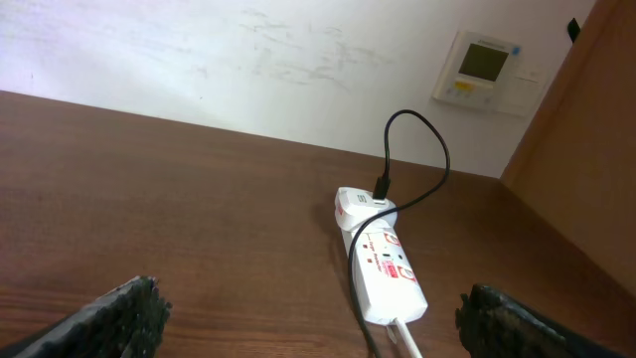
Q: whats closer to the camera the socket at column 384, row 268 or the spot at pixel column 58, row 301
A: spot at pixel column 58, row 301
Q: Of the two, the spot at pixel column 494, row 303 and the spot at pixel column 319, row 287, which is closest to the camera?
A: spot at pixel column 494, row 303
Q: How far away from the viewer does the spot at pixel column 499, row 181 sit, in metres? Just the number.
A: 0.724
